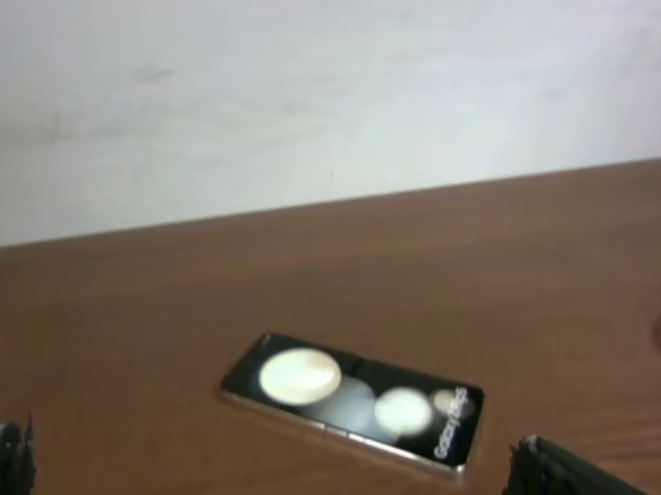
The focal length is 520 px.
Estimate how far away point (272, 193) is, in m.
0.62
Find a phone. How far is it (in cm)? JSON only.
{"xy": [347, 404], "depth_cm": 33.2}
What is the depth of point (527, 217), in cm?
54.6
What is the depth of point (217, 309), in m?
0.45
